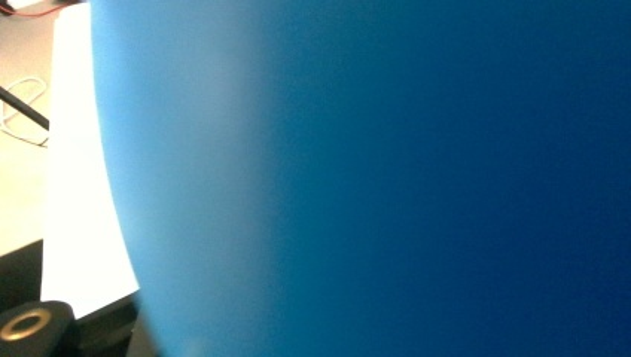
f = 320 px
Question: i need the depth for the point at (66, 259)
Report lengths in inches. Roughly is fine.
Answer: roughly 10in

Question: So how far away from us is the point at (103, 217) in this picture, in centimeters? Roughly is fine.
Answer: roughly 26cm

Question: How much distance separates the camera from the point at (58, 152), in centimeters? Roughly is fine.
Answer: roughly 31cm

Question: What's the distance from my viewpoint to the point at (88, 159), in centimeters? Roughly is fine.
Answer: roughly 30cm

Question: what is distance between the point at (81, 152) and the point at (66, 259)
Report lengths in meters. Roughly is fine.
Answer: roughly 0.11m

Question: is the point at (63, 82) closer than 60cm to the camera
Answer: yes

